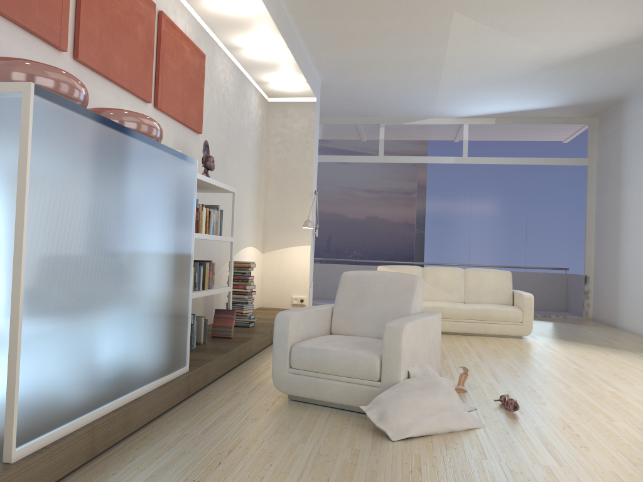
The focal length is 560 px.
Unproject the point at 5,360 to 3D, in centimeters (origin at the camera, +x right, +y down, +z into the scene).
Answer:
(-115, 44, 204)

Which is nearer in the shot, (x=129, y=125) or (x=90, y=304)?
(x=90, y=304)

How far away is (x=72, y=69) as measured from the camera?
3.43 m

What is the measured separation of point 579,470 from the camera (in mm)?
2610

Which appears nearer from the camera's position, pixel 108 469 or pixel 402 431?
pixel 108 469

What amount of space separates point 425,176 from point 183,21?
6.25m

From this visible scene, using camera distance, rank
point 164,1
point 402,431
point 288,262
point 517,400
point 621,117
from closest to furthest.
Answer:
point 402,431, point 517,400, point 164,1, point 288,262, point 621,117

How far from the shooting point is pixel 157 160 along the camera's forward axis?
10.2 feet

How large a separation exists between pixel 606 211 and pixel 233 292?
6705 millimetres

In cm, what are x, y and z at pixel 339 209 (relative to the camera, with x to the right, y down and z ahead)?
(51, -91, 1590)

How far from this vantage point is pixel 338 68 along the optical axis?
782cm

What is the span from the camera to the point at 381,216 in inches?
657

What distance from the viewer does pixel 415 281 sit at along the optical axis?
3.97 meters

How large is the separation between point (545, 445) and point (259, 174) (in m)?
5.64

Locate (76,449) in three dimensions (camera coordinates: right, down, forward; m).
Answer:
(-1.04, 0.89, 2.37)

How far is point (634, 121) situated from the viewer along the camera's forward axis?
27.1ft

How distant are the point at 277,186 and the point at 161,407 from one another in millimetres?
5225

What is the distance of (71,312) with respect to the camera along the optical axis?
235 cm

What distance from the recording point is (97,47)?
11.9 feet

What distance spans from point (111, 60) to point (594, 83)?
6.93 meters

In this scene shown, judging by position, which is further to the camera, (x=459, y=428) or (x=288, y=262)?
(x=288, y=262)

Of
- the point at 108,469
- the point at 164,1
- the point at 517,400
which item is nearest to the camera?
the point at 108,469

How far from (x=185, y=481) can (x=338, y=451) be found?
772 mm
